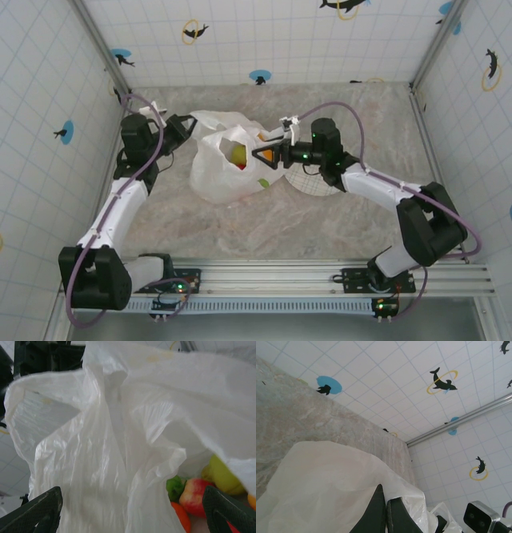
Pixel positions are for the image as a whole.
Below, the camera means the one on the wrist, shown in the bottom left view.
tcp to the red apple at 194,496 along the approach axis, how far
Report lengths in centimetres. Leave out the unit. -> 10.8
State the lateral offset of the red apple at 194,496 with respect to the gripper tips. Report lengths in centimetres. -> right: 9.8
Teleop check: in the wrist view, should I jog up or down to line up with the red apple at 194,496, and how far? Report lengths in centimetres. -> down: 11.5
